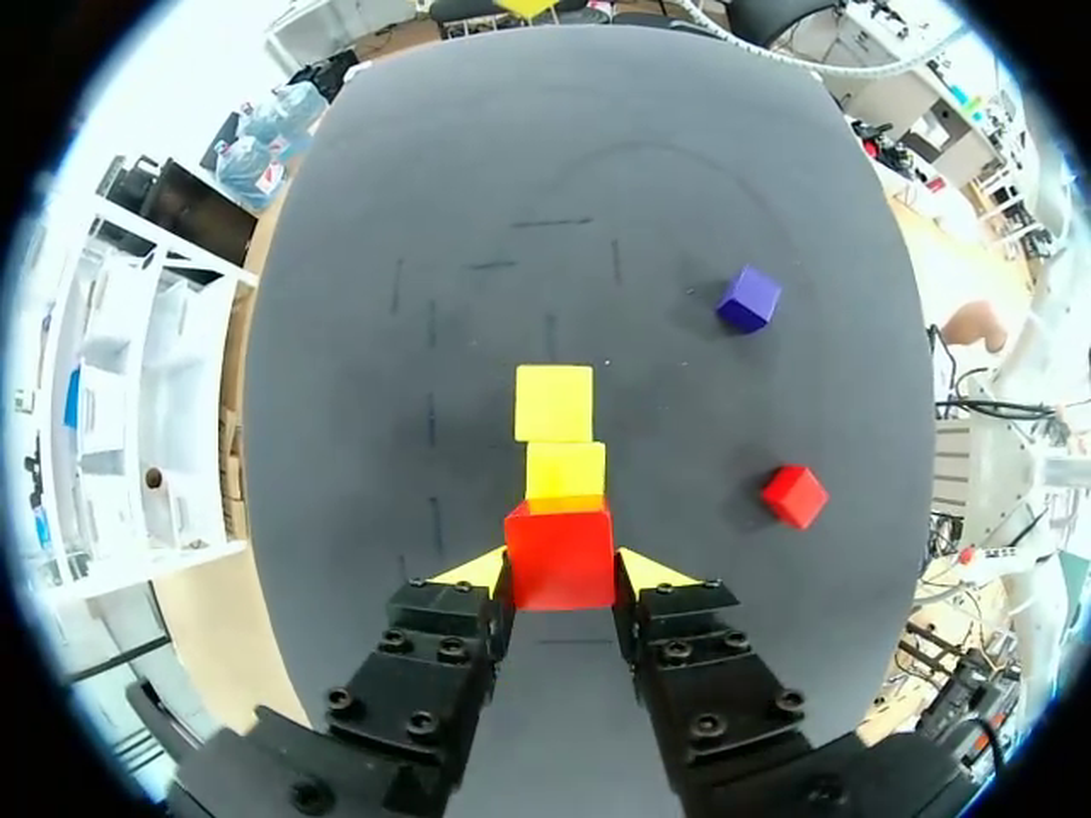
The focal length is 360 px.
After turning the picture upside down, would the red cube located at column 558, row 537 end up nearer the top edge than the yellow cube located at column 554, row 396? Answer: yes
Were the photo printed and hung upside down on a wall, which of the red cube located at column 558, row 537 or the small purple cube located at column 747, row 302 would be seen nearer the ceiling? Answer: the red cube
To get the small purple cube located at column 747, row 302 more centred, should the arm rotate the camera a bit left? Answer: no
Tracing a straight line with your finger from the yellow cube located at column 554, row 396 toward the small purple cube located at column 747, row 302, do you move left or right? Answer: right
